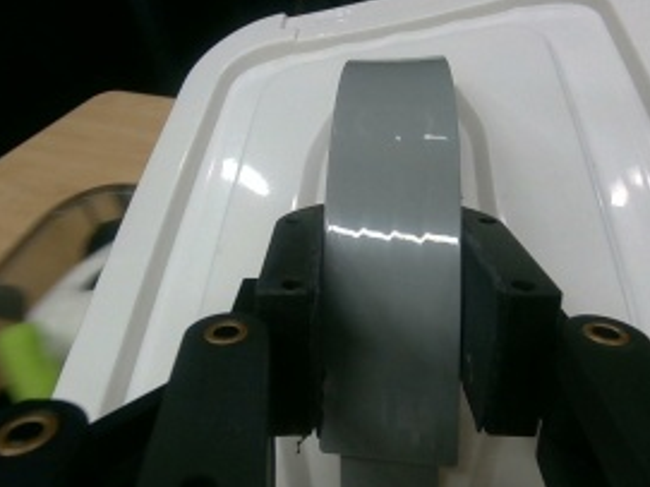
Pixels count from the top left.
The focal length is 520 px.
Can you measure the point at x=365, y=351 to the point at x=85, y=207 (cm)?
About 28.1 cm.

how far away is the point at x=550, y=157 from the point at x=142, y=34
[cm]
Roughly 145.8 cm.

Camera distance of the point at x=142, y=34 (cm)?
I'd say 138.7 cm.

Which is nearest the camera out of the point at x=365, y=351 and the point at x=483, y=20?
The point at x=365, y=351 is in front.

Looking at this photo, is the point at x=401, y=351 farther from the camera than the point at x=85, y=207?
No.

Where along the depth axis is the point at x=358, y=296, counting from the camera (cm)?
It's 9.1 cm away.

